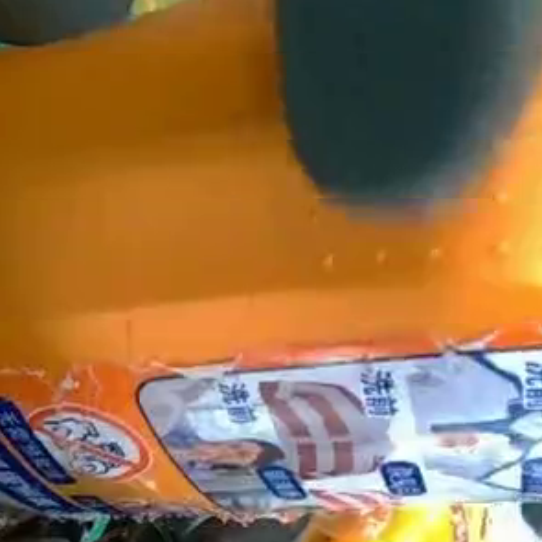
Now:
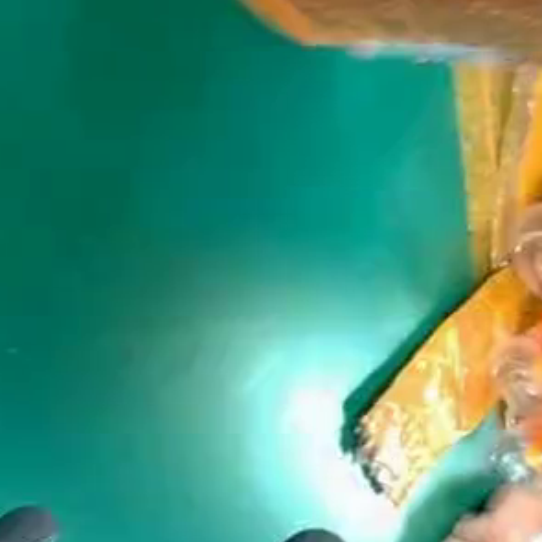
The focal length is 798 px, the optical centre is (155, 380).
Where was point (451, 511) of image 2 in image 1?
out of view
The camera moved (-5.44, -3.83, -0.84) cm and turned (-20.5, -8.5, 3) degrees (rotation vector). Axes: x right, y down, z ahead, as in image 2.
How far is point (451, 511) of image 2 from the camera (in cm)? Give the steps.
In image 1: out of view, so can't triangulate
Depth by eye ~ 60.9 cm
